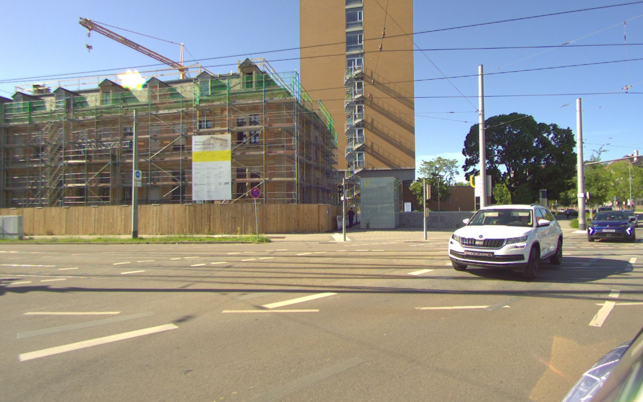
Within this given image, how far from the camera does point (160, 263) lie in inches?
419

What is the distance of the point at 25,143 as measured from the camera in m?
32.9

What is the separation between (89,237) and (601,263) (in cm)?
2355

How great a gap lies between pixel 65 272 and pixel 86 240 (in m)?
12.5

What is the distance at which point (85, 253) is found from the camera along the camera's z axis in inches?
533

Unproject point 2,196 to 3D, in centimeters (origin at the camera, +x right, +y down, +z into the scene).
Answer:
(-3189, -39, 3434)

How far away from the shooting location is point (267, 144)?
91.4 feet

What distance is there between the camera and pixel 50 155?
33636 millimetres

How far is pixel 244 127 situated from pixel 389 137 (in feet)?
102

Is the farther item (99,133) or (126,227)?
(99,133)

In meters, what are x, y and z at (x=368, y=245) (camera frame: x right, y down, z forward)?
(2.10, 1.93, 15.99)

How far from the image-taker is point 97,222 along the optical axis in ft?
82.4

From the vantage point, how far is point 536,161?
246 ft

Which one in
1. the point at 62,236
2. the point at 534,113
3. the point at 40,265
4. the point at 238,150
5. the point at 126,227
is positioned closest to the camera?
the point at 40,265

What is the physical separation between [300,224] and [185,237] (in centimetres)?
808

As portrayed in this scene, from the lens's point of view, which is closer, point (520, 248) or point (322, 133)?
point (520, 248)

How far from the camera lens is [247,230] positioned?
2365 cm

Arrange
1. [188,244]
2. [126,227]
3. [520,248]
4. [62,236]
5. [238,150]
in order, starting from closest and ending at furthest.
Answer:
[520,248], [188,244], [62,236], [126,227], [238,150]

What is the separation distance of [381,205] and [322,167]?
401 inches

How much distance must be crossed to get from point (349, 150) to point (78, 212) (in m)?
38.0

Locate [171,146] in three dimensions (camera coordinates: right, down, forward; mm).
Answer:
(-13348, -4668, 30941)

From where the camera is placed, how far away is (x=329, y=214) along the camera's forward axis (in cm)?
2674
